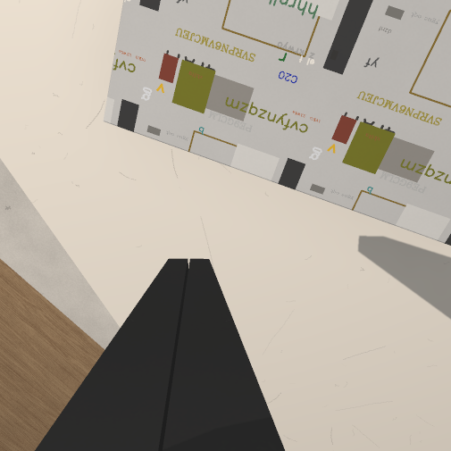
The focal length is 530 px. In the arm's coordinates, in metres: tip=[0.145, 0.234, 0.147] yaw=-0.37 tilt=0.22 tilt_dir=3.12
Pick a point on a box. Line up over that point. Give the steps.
Box: pixel (344, 85)
Where the gripper would land: (243, 152)
Gap right in the image ≈ 0.040 m
Gap up in the image ≈ 0.038 m
Image right, in the arm's axes = (cos(yaw), sin(yaw)) = (cos(-0.37), sin(-0.37)) = (0.932, -0.362)
Image up, in the arm's axes = (-sin(yaw), cos(yaw)) = (0.362, 0.932)
Move = gap right * image right + gap up * image up = 0.040 * (0.932, -0.362) + 0.038 * (0.362, 0.932) = (0.051, 0.021) m
Goal = tip + move = (0.145, 0.234) + (0.051, 0.021) = (0.196, 0.255) m
Length of the move = sqrt(0.051^2 + 0.021^2) = 0.055 m
Lined up before the move (within 0.02 m)? 0.055 >= 0.02, so no
